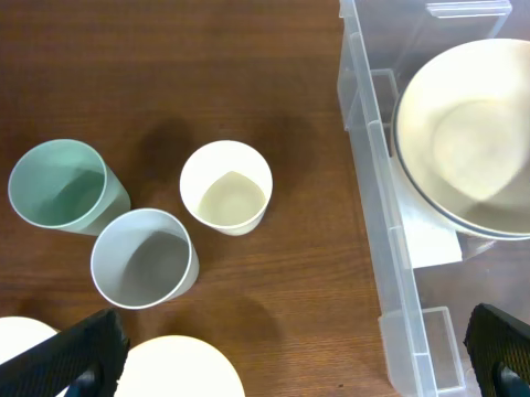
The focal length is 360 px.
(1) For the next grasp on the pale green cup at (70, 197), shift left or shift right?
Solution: left
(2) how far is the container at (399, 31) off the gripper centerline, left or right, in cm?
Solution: right 10.2
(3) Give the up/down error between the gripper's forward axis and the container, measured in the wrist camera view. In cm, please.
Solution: up 6.6
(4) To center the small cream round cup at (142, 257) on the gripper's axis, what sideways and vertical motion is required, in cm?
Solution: left 15.2, down 13.0
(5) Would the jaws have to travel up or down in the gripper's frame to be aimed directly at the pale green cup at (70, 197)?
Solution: down
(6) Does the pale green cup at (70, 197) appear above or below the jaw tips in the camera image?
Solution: above
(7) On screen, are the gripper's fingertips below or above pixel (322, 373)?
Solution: above
